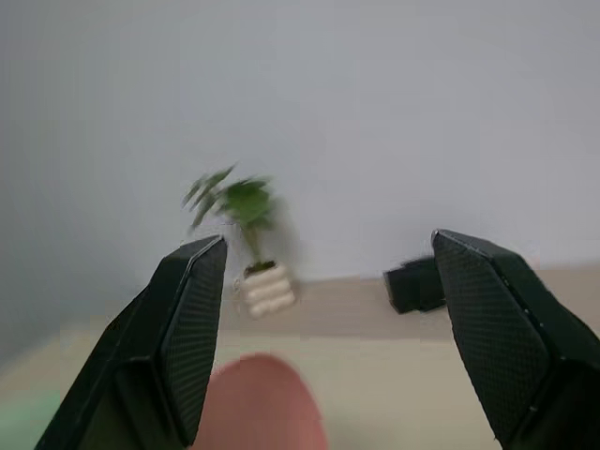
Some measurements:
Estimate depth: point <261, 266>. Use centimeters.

70.8

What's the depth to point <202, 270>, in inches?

3.2

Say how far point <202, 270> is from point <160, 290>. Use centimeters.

1.2

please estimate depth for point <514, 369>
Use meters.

0.066

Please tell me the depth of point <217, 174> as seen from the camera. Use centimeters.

79.5

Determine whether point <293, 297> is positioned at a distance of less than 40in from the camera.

Yes.

